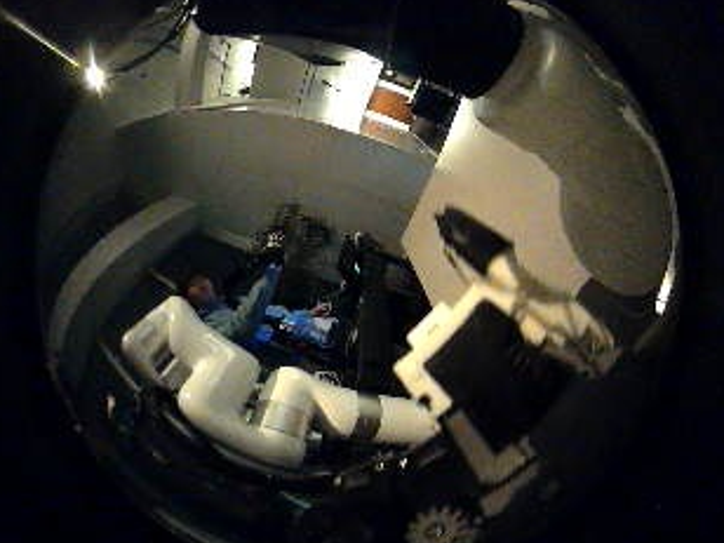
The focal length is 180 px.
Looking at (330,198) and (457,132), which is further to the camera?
(330,198)

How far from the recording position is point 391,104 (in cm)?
388.0

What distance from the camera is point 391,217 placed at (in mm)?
1942

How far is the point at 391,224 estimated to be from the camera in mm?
2003

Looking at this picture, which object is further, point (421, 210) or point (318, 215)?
point (318, 215)

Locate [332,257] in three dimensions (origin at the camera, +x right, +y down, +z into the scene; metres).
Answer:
(-0.407, -0.194, 2.453)

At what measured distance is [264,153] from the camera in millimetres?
1557

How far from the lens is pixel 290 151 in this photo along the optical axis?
5.028 feet

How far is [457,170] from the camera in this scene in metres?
0.449

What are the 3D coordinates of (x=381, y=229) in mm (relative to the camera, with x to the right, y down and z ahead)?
(237, -497, 2064)

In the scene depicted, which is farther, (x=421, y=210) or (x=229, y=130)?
(x=229, y=130)

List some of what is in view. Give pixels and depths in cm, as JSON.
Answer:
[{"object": "wall", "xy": [290, 151], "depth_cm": 153.3}]

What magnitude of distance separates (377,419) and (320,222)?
210.1 cm

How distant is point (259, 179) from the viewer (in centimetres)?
177.1

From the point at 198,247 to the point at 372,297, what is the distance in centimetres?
319.1

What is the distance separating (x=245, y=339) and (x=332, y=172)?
166.1 centimetres

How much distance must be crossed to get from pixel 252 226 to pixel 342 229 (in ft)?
4.390

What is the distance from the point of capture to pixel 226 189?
187.5cm
